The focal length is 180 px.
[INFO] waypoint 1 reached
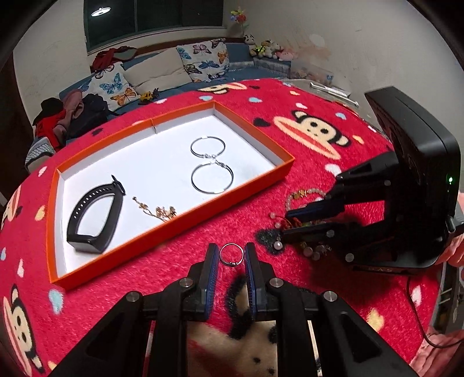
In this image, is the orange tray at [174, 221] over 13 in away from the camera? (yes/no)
No
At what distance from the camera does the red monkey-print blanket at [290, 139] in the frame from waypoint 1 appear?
About 11.0 in
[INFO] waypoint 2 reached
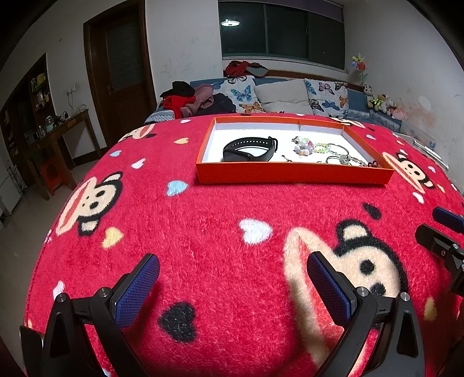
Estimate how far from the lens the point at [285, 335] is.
About 3.8 in
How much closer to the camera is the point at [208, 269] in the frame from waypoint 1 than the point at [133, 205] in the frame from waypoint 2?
4.5 in
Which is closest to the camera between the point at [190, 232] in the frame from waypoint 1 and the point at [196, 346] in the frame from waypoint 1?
The point at [196, 346] in the frame from waypoint 1
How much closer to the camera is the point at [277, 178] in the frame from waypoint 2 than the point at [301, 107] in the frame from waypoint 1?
5.9 in
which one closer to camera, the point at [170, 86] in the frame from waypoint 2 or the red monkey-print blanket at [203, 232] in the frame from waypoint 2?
The red monkey-print blanket at [203, 232] in the frame from waypoint 2
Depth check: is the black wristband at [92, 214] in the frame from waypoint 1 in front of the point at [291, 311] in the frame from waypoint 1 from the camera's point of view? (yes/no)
No
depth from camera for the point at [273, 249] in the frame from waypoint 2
About 6.0 in
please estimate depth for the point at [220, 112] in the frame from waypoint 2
About 51.3 in
